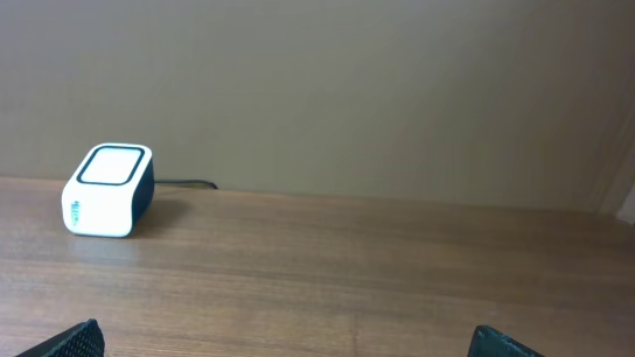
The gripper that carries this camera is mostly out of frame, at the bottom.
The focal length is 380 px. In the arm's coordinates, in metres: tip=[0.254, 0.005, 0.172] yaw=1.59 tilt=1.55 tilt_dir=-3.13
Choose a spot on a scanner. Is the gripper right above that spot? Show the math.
Scanner: at (109, 189)
Where the gripper would land: below the picture
Gap right in the picture ~ -0.215 m
Gap up in the picture ~ 0.361 m
Picture right, in the arm's axes = (cos(yaw), sin(yaw)) = (cos(1.59), sin(1.59)) = (-0.019, 1.000)
Picture up, in the arm's axes = (-sin(yaw), cos(yaw)) = (-1.000, -0.019)
Move = gap right * picture right + gap up * picture up = -0.215 * (-0.019, 1.000) + 0.361 * (-1.000, -0.019) = (-0.357, -0.222) m
Target = tip + move = (0.254, 0.005) + (-0.357, -0.222) = (-0.103, -0.217) m
Distance to move = sqrt((-0.357)**2 + (-0.222)**2) = 0.420 m
Lined up (within 0.02 m)? 0.420 >= 0.02, so no
